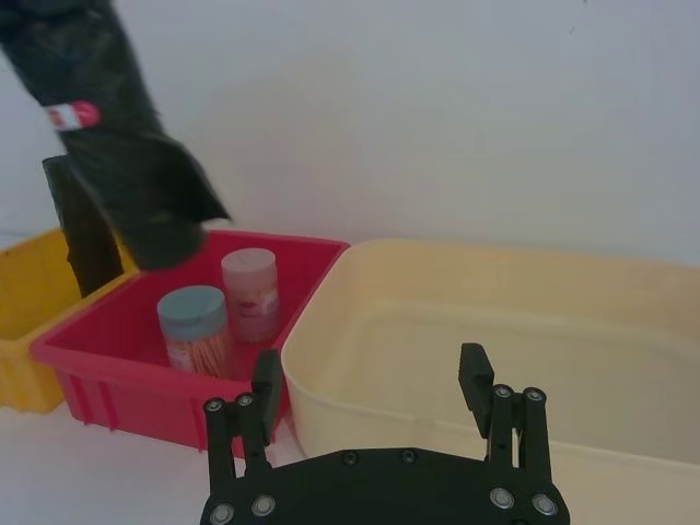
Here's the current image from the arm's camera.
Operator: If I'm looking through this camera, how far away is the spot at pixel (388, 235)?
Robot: 50.8 cm
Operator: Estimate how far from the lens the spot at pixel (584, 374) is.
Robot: 36.2 cm
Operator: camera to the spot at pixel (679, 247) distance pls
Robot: 43.1 cm
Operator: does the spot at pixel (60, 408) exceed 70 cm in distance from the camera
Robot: no
